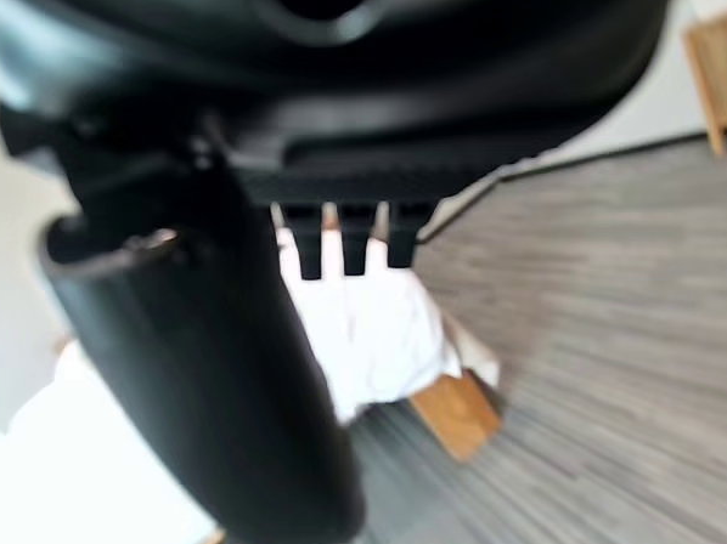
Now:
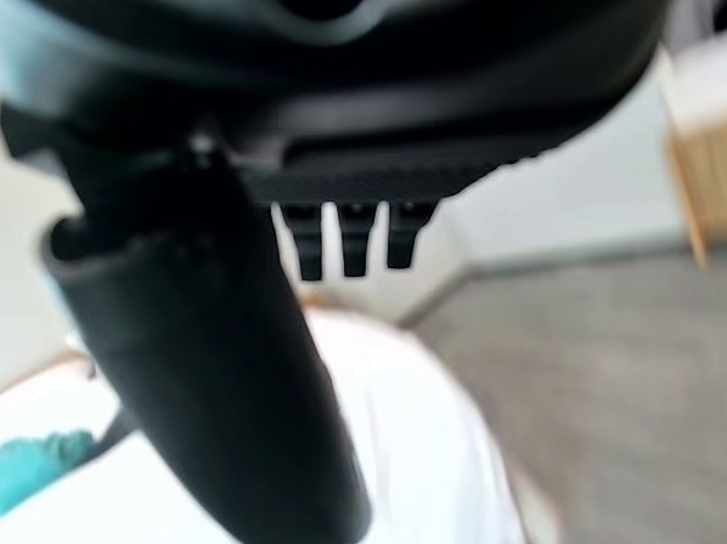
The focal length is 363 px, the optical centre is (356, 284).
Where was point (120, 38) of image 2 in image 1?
on the gripper
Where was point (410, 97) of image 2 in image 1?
on the gripper
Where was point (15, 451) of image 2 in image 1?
hidden
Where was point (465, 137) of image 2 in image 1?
on the gripper
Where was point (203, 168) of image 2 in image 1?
on the gripper
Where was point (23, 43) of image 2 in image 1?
on the gripper
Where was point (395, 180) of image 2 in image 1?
on the gripper
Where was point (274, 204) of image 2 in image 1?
on the gripper
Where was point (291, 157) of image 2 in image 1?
on the gripper
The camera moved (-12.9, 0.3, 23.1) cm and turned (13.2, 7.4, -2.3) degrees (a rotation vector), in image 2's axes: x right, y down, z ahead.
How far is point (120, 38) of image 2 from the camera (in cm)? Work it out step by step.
Match in image 1: it moves with the camera, so can't triangulate
Depth by eye ≈ 4.5 cm
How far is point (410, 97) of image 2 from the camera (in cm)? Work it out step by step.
Match in image 1: it moves with the camera, so can't triangulate
Depth by eye ≈ 5.2 cm
